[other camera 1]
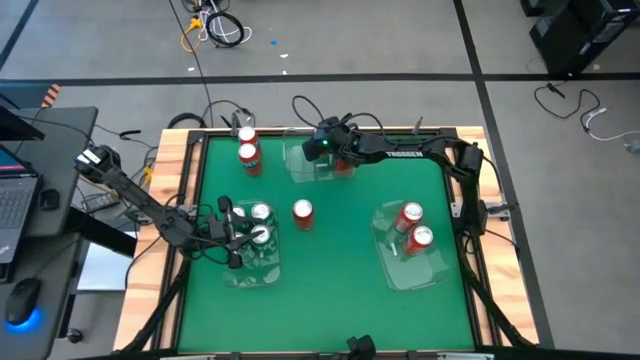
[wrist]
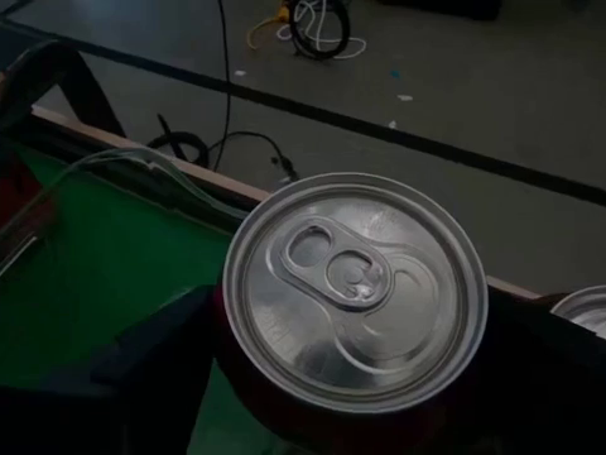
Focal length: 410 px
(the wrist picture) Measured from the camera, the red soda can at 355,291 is 89 millimetres away.
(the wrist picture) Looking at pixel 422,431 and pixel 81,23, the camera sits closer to pixel 422,431.
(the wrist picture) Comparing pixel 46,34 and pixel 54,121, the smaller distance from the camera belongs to pixel 54,121.
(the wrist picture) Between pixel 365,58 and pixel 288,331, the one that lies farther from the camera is pixel 365,58.
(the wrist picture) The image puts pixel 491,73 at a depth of 1742 millimetres.
